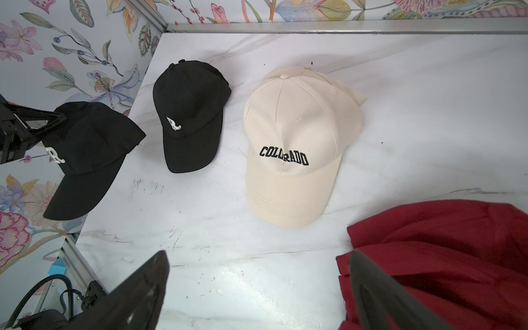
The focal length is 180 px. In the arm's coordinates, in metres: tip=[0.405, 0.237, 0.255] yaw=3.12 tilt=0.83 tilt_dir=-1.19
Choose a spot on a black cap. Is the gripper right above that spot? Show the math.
Black cap: pixel (191, 92)
Where the gripper would land: (315, 230)
Gap right in the picture ≈ -0.208 m
Gap up in the picture ≈ 0.242 m
Picture right, in the arm's axes = (cos(yaw), sin(yaw)) = (cos(3.12), sin(3.12)) = (-1.000, 0.022)
Picture up, in the arm's axes = (-sin(yaw), cos(yaw)) = (-0.022, -1.000)
Move = gap right · picture right + gap up · picture up = -0.208 · (-1.000, 0.022) + 0.242 · (-0.022, -1.000) = (0.203, -0.247) m
Target = tip + move = (0.405, 0.237) + (0.203, -0.247) = (0.608, -0.010) m
Length of the move = √(0.203² + (-0.247)²) = 0.320 m
Lined up (within 0.02 m)? 0.320 ≥ 0.02, so no
